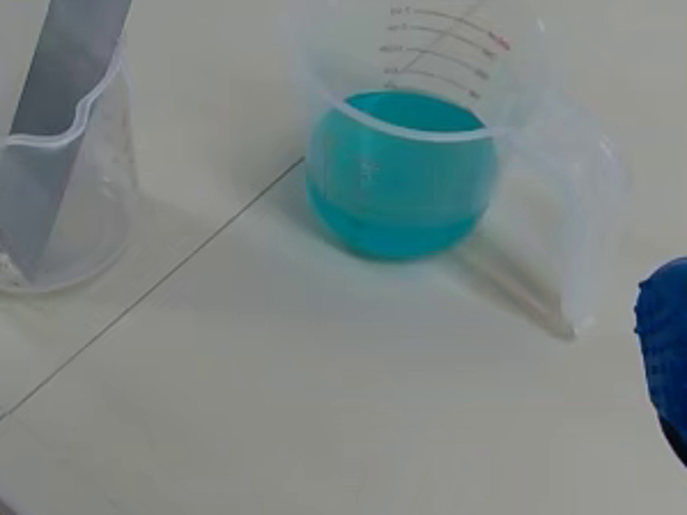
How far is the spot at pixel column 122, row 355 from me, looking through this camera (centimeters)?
Around 33.4 cm.

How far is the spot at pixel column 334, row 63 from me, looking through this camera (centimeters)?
Around 36.0 cm.

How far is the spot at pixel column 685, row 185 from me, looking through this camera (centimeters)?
Around 39.7 cm.

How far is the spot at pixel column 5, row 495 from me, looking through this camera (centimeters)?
Around 30.0 cm.

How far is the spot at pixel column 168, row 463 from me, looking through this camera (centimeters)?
Around 31.0 cm.

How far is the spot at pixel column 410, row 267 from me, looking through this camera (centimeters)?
Around 36.4 cm.

